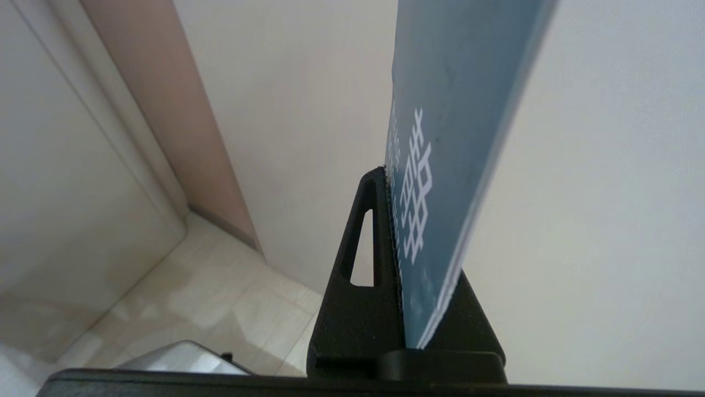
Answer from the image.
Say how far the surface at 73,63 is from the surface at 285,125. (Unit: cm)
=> about 47 cm
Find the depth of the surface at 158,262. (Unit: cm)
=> about 103 cm
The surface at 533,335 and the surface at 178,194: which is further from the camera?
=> the surface at 178,194
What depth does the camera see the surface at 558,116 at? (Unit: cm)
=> about 30 cm
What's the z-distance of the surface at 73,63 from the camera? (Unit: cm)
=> about 66 cm
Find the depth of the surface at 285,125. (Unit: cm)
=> about 52 cm
